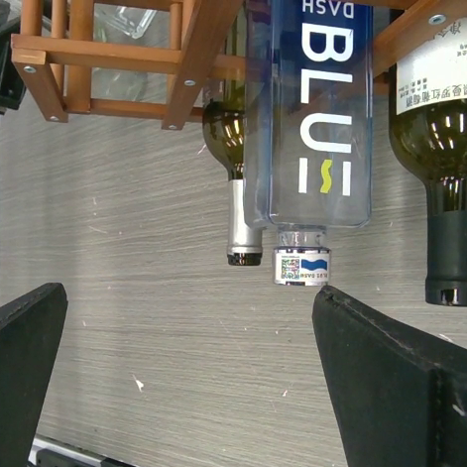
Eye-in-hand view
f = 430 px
[request] Sweeping your gaze from the left side of the picture, which of the blue bottle near (308, 49) or the labelled wine bottle near (457, 88) would you notice later?
[reply] the labelled wine bottle
[request] If a tool sits on the right side of the blue bottle near (308, 49) in the camera's view and pushes it sideways, will the blue bottle near (308, 49) move away from the gripper?
[reply] no
[request] If only the labelled wine bottle near (457, 88) can be moved, which way, left or right, should it go in the camera image to line up with the gripper?
[reply] left
